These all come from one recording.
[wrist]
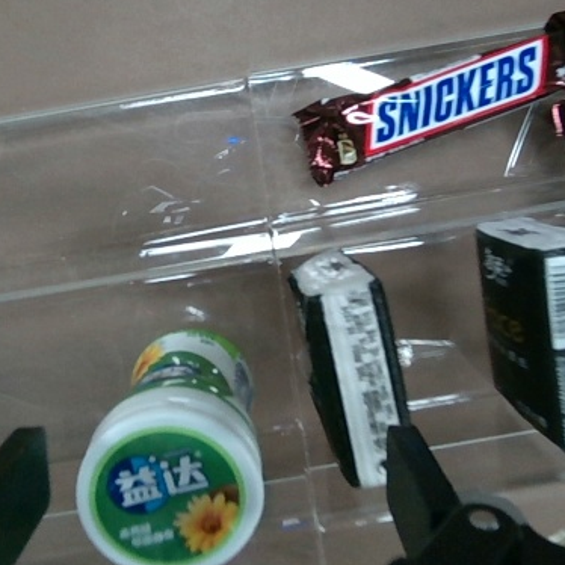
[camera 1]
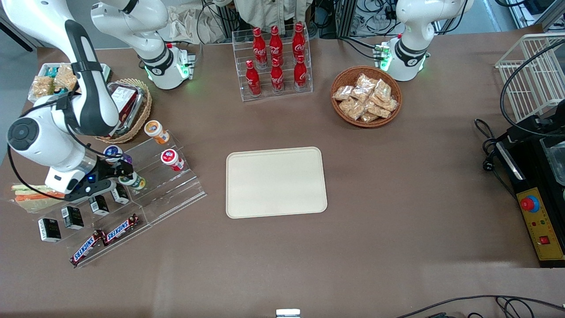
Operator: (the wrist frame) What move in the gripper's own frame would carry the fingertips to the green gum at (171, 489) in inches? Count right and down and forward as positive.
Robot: [-0.6, +0.9, +0.4]
